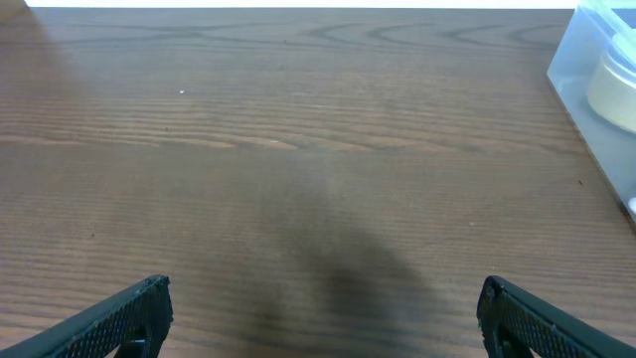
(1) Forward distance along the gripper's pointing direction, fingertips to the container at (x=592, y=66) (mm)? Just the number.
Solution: 276
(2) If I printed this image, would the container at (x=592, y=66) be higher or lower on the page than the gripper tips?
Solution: higher
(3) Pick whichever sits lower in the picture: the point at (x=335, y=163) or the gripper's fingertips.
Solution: the gripper's fingertips
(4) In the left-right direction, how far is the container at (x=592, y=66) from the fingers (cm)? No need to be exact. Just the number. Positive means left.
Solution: -28
